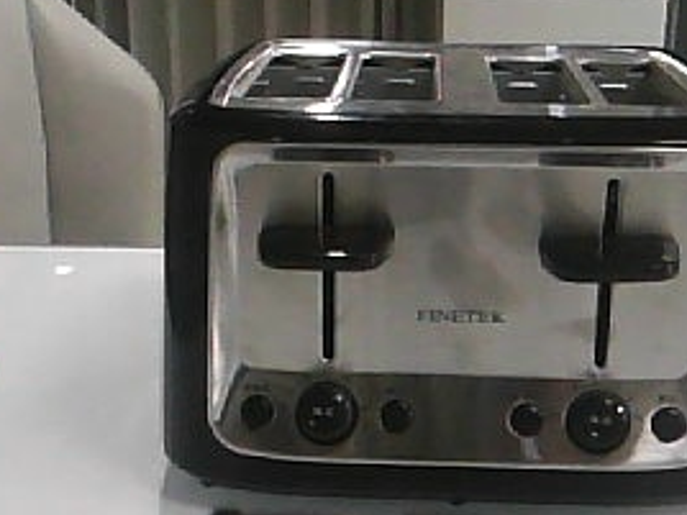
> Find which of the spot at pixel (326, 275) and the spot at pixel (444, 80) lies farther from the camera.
The spot at pixel (444, 80)
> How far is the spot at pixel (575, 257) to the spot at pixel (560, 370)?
5 centimetres
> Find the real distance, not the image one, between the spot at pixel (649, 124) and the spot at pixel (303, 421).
19 centimetres
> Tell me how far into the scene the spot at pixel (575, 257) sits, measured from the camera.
51 centimetres
